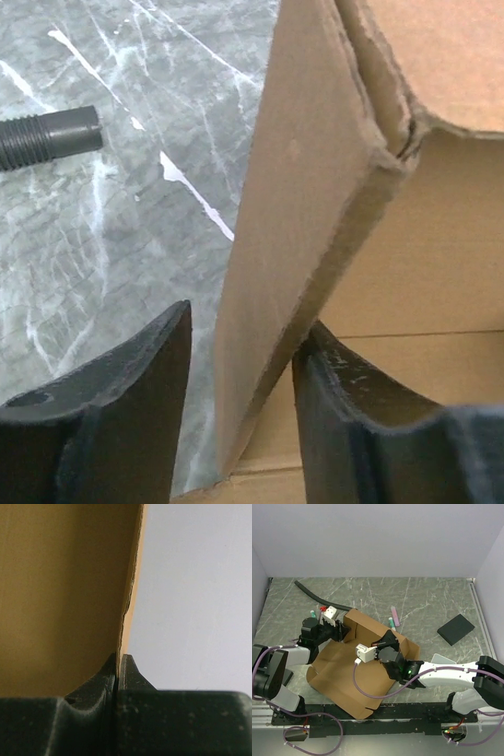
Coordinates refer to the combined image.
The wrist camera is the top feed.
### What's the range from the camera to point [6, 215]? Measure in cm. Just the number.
23.9

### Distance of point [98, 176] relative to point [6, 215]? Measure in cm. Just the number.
5.0

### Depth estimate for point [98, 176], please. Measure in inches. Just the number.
10.2

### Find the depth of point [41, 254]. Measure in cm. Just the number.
23.4

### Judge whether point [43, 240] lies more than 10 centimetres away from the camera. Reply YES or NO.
YES.

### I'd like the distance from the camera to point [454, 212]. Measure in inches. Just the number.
6.0

